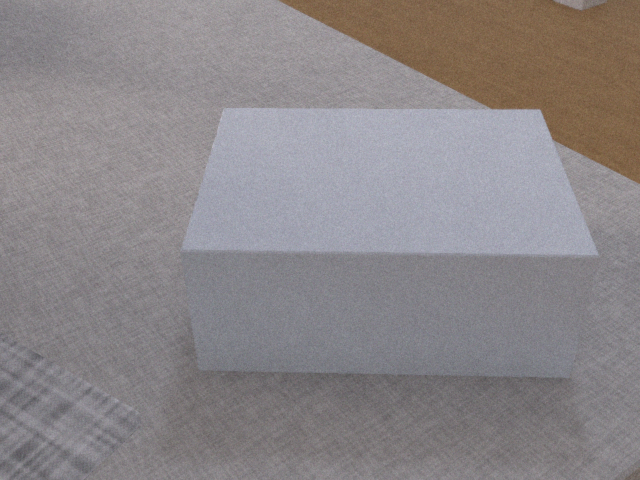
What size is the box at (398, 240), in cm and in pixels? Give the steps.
Actual size ≈ 18.0 cm
Edges: (185, 236), (594, 244)
Size in the image = √((594 - 185)² + (244 - 236)²) = 409 px
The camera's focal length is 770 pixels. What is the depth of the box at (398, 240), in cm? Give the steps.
Distance = focal length × actual size / size in the image = 770 × 18.0 / 409 = 33.9 cm
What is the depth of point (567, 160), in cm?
53.8
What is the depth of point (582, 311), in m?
0.35
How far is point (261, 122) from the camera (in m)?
0.43
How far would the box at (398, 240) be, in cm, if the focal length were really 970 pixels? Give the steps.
Distance = focal length × actual size / size in the image = 970 × 18.0 / 409 = 42.7 cm
